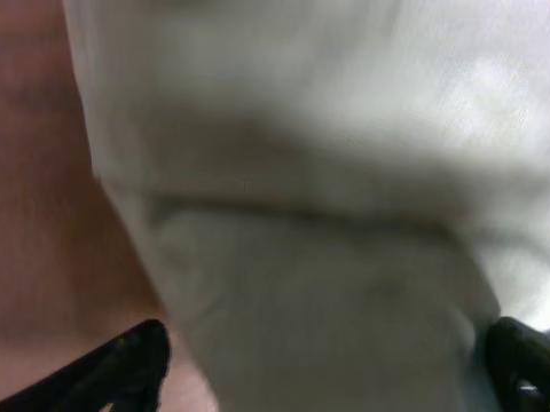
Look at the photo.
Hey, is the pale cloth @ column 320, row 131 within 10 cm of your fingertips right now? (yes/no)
yes
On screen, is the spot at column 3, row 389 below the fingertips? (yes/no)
yes
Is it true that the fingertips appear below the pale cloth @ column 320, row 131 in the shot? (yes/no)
yes
